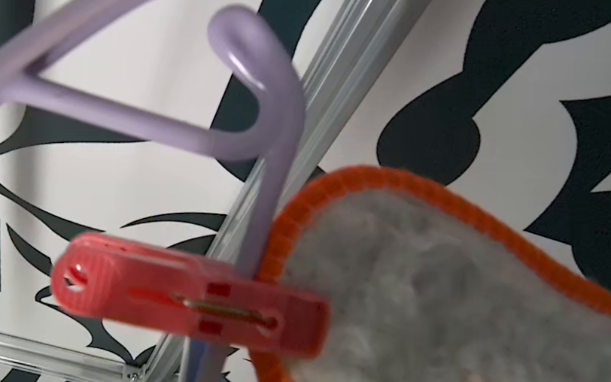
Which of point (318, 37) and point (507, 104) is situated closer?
point (318, 37)

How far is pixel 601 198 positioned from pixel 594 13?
168 millimetres

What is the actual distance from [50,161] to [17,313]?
316mm

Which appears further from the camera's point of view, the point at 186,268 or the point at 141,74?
the point at 141,74

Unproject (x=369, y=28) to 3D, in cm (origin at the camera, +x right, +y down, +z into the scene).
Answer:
(3.0, -8.1, 29.5)

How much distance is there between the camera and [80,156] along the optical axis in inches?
15.30

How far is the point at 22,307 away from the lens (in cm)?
57.9

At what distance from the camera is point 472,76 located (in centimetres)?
36.8

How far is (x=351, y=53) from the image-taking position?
1.002 ft

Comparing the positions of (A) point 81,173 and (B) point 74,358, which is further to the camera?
(B) point 74,358

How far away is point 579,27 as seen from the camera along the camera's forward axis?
0.347 meters

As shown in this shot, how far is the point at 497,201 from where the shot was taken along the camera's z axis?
1.520ft

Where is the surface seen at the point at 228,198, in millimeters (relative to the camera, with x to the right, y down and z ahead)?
(-69, 7, 439)

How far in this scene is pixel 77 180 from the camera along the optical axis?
1.342ft

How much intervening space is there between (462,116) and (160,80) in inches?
8.22

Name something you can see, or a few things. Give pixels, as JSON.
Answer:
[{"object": "red peg", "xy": [188, 304]}]

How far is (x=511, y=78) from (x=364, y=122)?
89mm

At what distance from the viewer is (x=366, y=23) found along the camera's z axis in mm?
293
